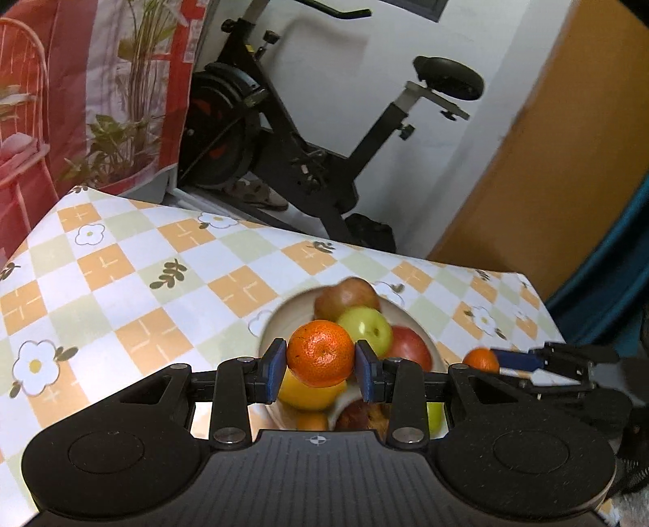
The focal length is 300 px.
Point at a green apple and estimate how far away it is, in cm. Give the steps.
Position in the image: (365, 330)
Opposite edges: (348, 309), (389, 350)
Apparent size = √((389 − 348)² + (350 − 309)²) = 58 px
Physical size ≈ 4.6 cm
Depth = focal length × physical size ÷ apparent size = 300 × 4.6 ÷ 58 = 23.8 cm
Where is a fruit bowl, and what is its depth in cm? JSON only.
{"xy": [280, 320], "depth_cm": 27.3}
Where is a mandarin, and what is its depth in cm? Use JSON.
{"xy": [321, 354], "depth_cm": 14.4}
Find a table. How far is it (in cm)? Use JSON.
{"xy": [134, 292], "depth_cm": 25.9}
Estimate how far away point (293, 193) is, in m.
1.024
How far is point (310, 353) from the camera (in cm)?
14.5
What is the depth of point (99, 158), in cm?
60.6
